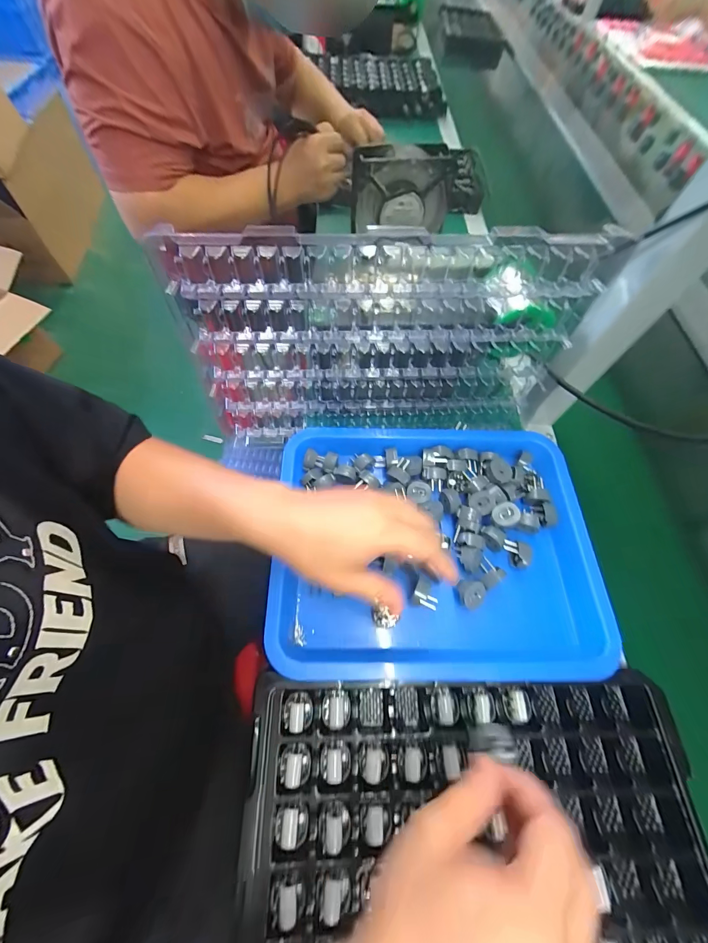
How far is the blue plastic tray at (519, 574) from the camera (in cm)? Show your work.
Opposite edges: (264, 629), (619, 629)
True span ~ 39.1 cm
Span in the image = 619 - 264 = 355 px
Focal length ~ 340 px
Depth = focal length * true span / span in the image = 340 * 39.1 / 355 = 37.4 cm
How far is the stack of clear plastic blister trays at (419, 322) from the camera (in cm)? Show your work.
Opposite edges: (145, 248), (629, 248)
True span ~ 49.3 cm
Span in the image = 629 - 145 = 484 px
Depth = focal length * true span / span in the image = 340 * 49.3 / 484 = 34.6 cm
